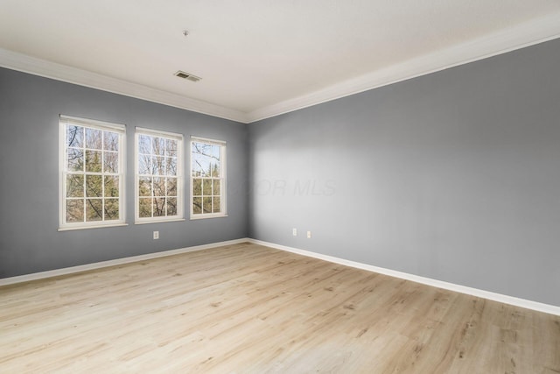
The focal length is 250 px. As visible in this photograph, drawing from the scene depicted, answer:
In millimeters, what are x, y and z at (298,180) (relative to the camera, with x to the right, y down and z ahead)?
(349, -114, 4691)

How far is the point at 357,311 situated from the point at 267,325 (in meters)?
0.90

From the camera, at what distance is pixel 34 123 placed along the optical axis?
3281 millimetres

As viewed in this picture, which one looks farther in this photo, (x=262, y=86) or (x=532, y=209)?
(x=262, y=86)

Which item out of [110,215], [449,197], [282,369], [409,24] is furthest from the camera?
[110,215]

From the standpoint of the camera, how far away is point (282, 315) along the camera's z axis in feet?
7.76

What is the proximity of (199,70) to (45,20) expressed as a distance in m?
1.56

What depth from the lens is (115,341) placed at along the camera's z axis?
1.96m

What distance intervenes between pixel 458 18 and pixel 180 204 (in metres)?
4.61

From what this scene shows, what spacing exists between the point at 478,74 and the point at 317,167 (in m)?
2.41

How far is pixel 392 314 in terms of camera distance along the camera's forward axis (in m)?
2.41

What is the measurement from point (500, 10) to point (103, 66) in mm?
4528

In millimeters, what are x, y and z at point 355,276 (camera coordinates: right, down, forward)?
(1035, 1220, 3453)

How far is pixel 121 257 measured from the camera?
393 cm

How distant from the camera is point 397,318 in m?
2.32

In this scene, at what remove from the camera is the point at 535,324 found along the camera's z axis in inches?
87.5

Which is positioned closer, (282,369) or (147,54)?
(282,369)

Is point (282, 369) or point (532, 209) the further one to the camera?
point (532, 209)

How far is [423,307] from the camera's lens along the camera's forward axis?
8.32ft

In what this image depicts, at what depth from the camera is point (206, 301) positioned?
2.65m

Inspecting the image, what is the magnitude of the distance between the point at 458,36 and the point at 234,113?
12.9 ft

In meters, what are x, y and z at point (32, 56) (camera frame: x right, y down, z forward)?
(-3.10, -1.63, 3.16)

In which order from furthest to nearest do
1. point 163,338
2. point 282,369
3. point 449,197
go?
point 449,197 → point 163,338 → point 282,369
